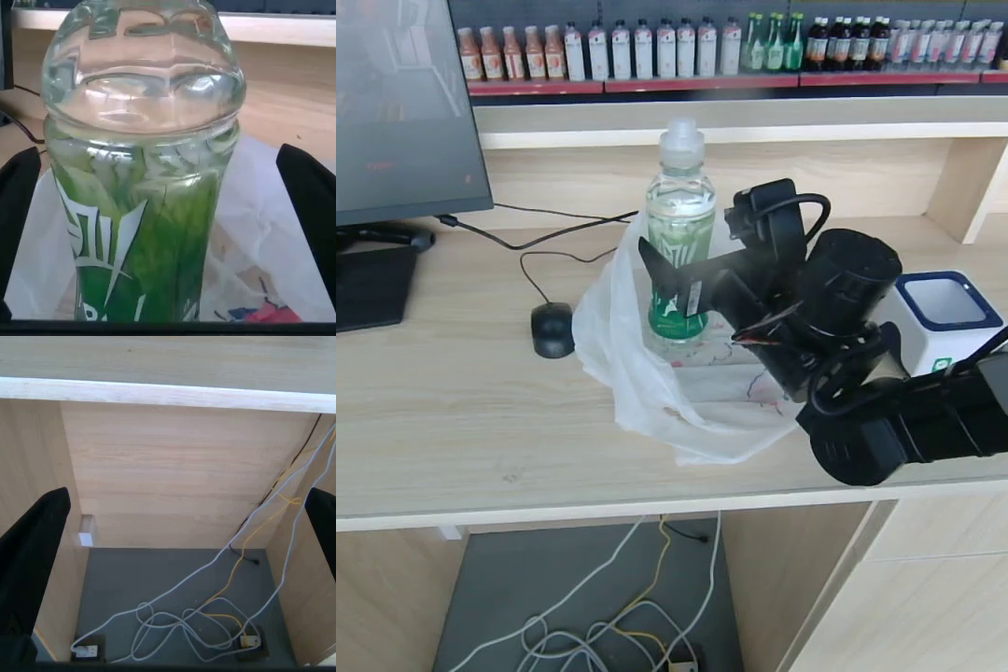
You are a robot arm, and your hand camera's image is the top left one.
Q: If you measured from the camera, would the bottle at (145,215) or the bag at (280,244) be closer?
A: The bottle
Q: Tell me the distance between the camera and point (290,17). (in millimetres)
A: 243 mm
Q: Please estimate how far the bottle at (145,215) lies from the bag at (280,244). (in millimetres)
A: 176 mm
